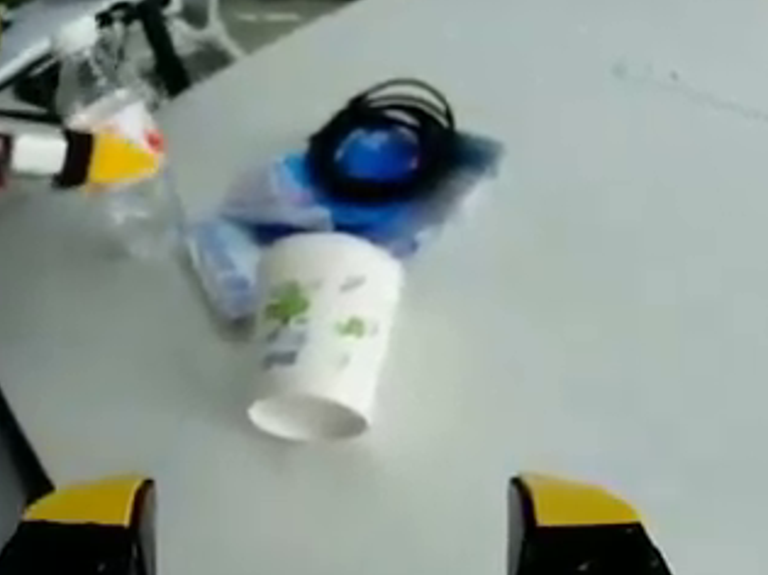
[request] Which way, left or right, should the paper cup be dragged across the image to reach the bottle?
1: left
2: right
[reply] 1
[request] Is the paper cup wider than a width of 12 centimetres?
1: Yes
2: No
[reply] 2
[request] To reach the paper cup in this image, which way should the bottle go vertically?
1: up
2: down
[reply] 2
